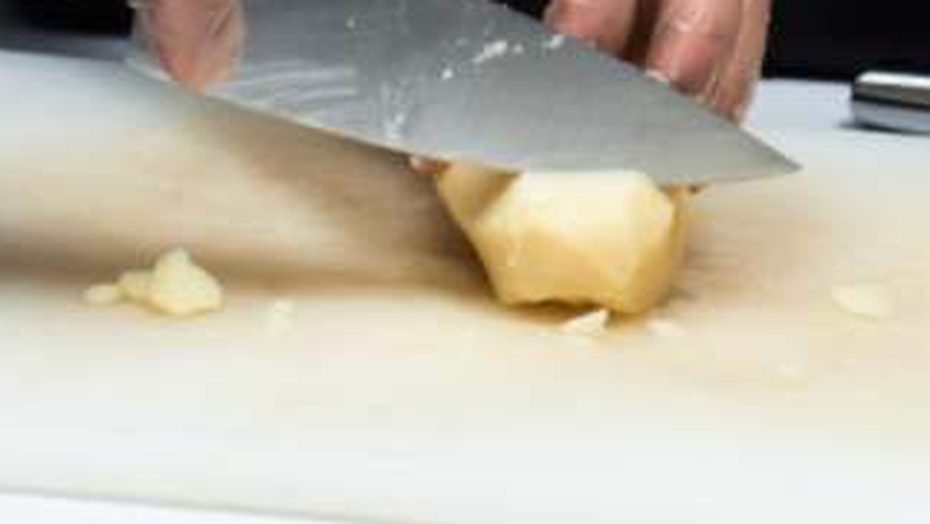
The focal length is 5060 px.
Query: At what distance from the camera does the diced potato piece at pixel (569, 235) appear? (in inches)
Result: Roughly 53.5 inches from the viewpoint.
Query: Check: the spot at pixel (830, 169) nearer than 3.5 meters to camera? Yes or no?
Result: Yes.
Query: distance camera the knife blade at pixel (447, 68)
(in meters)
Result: Roughly 1.414 meters.
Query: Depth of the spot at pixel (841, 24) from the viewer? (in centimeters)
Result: Its depth is about 156.6 centimeters.
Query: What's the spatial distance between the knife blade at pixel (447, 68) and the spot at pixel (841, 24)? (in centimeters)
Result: Best guess: 18.9 centimeters.
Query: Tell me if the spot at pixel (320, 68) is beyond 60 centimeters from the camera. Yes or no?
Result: Yes.
